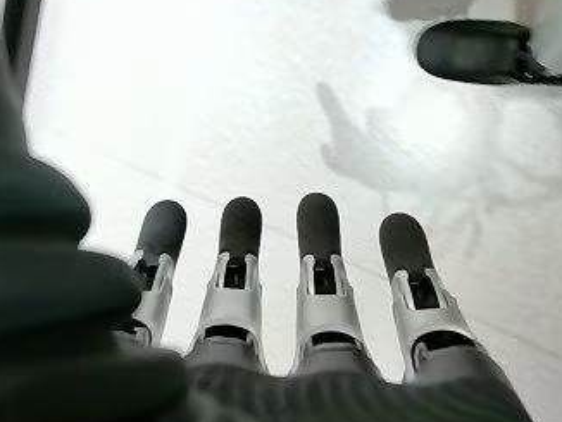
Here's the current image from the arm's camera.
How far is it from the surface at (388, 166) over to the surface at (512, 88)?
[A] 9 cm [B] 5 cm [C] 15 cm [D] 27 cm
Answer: [C]
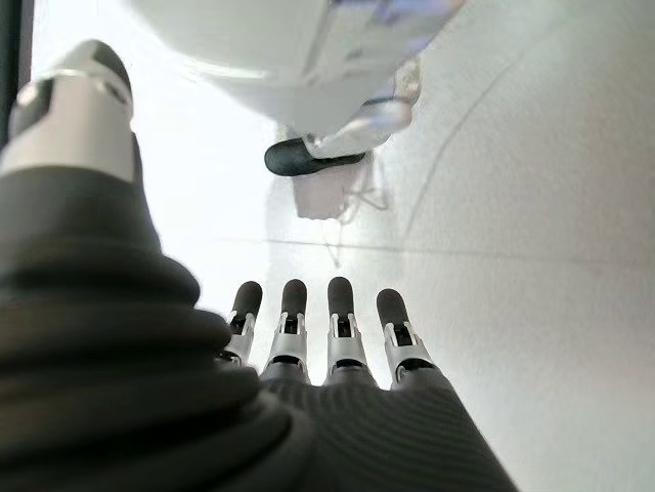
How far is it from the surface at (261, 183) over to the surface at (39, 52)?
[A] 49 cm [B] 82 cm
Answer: [A]
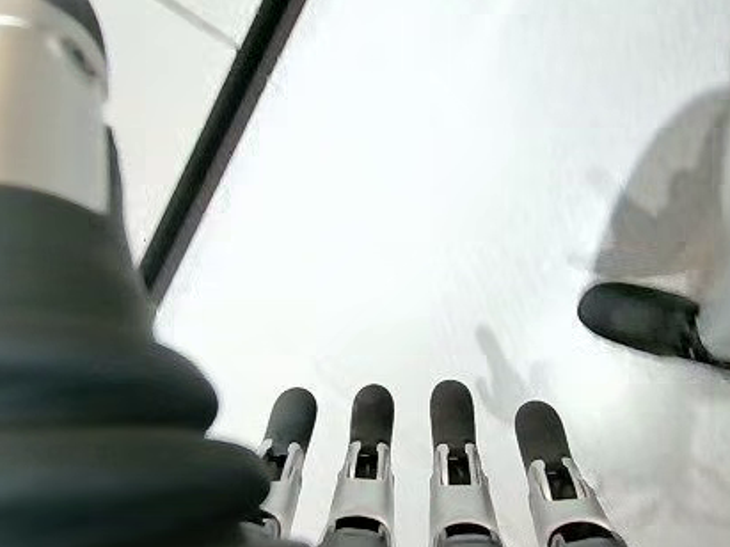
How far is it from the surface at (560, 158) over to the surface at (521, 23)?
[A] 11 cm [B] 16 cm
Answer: [B]
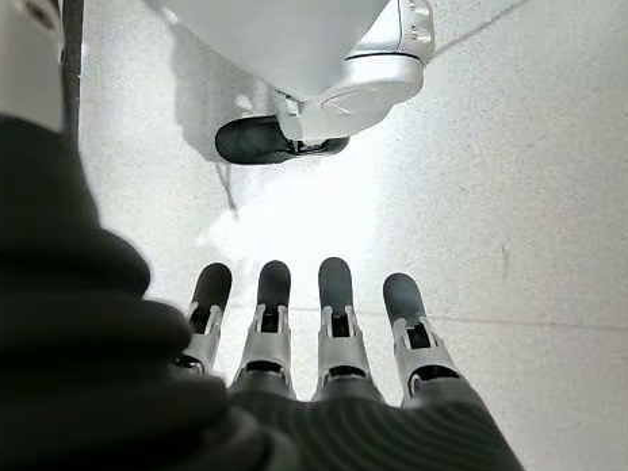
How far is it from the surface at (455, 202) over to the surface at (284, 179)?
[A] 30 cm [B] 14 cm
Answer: [A]
